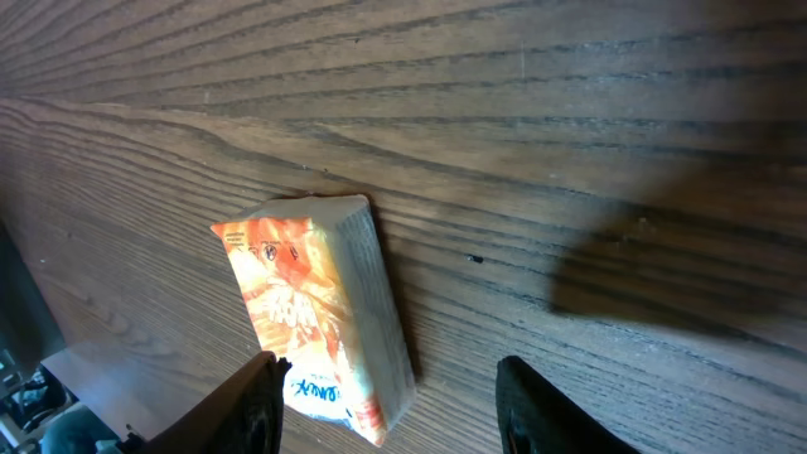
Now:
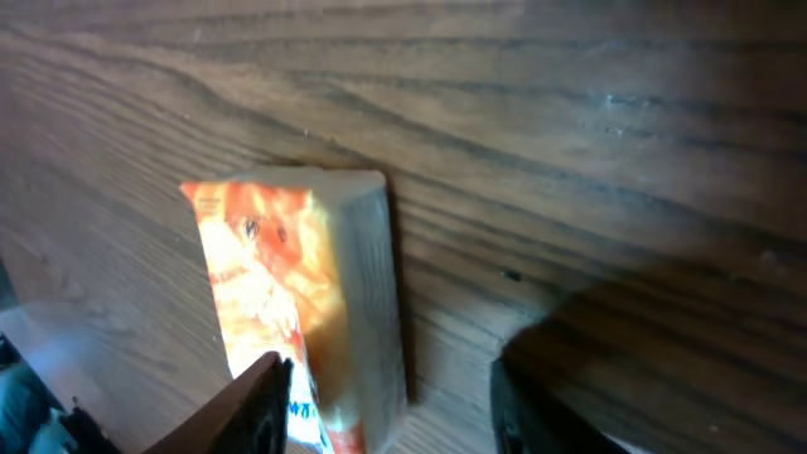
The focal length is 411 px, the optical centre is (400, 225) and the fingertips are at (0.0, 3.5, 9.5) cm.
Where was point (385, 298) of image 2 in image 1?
[380, 291]
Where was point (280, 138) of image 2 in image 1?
[284, 172]
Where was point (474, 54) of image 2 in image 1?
[420, 96]
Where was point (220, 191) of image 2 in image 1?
[242, 226]
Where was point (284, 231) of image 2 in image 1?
[295, 250]
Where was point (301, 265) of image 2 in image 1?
[312, 274]
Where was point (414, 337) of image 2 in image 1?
[410, 319]
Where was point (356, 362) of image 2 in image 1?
[364, 346]
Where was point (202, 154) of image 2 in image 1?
[220, 192]
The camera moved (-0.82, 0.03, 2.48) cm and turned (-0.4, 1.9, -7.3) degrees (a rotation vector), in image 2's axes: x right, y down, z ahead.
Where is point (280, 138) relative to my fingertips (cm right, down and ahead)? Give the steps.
Match in image 1: (284, 172)
Lens distortion: small, but the parallax is too slight for a reliable depth
Depth by eye ≈ 11.5 cm
Right of the camera = (x - centre x) · depth / focal length = (280 - 400) · 11.5 / 411 = -3.4 cm
Down from the camera = (y - centre y) · depth / focal length = (138 - 225) · 11.5 / 411 = -2.4 cm
From the fingertips = (right, down, depth) - fingertips = (-3.4, -2.4, 11.5) - (0.0, 3.5, 9.5) = (-3.4, -5.9, 2.0) cm
Would closing now pinch that exact spot? no
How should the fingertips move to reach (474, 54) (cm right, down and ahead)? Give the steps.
Match in image 1: (420, 96)
Lens distortion: small
With the camera's turn undone = (420, 96) rotated by (0.4, -1.9, 7.3) degrees = (423, 96)
Parallax in x = 423 - 474 = -51 px
Pixels from centre = 423 - 400 = 23 px
Depth = (focal length · move right - pixels from centre · move ahead) / parallax = (411 · (-0.82) - 23 · 2.48) / (-51) = (-337.02 - 57.04) / (-51) = -394.06 / (-51) = 7.7 cm
Right of the camera = (x - centre x) · depth / focal length = (474 - 400) · 7.7 / 411 = 1.4 cm
Down from the camera = (y - centre y) · depth / focal length = (54 - 225) · 7.7 / 411 = -3.2 cm
From the fingertips = (right, down, depth) - fingertips = (1.4, -3.2, 7.7) - (0.0, 3.5, 9.5) = (1.4, -6.7, -1.8) cm
Would closing now pinch that exact spot? no
